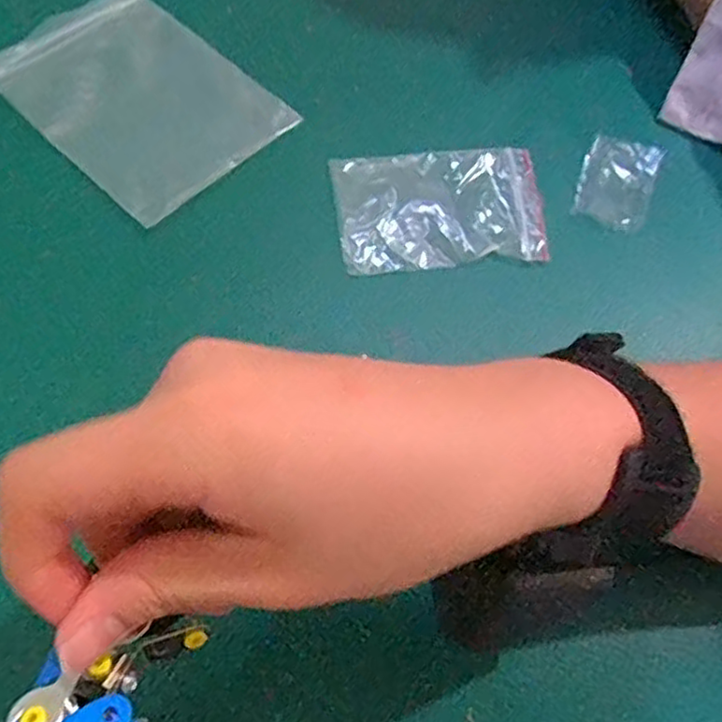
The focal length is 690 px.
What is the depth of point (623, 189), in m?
0.393
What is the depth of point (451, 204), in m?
0.382
